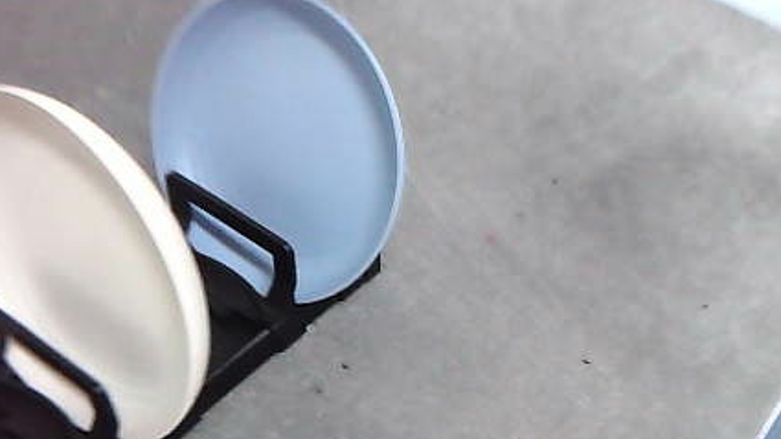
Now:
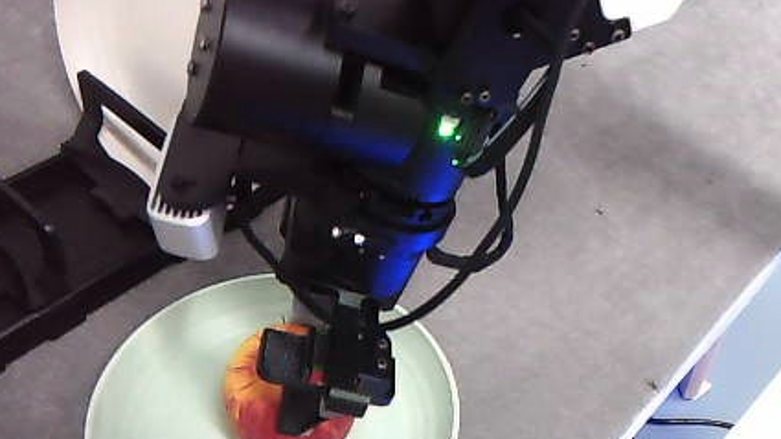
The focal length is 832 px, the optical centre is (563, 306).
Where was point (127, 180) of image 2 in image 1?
[43, 409]
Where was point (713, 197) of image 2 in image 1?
[712, 325]
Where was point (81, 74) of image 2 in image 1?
out of view
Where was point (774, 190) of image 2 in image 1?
[778, 306]
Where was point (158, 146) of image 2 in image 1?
[67, 377]
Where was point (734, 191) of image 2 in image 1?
[734, 315]
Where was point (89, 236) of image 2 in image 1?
out of view
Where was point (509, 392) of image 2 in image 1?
out of view
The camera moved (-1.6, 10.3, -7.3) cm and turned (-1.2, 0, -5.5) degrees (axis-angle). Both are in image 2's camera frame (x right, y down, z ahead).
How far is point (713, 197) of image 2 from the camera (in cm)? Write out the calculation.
Match in image 1: (712, 325)
Lens distortion: small
With the camera's turn undone = (712, 325) rotated by (1.2, 0, 5.5) degrees = (710, 322)
Disparity in y = 322 − 197 = 125 px
Pixels from centre = 322 − 306 = 16 px
Depth = (focal length × move down − pixels from centre × move ahead) / disparity = (832 × 10.3 − 16 × (-7.3)) / 125 = (8569.6 − (-116.8)) / 125 = 8686.4 / 125 = 69.5 cm
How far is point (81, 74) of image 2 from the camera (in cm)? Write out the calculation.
Match in image 1: out of view, so can't triangulate
Depth by eye ≈ 53.5 cm
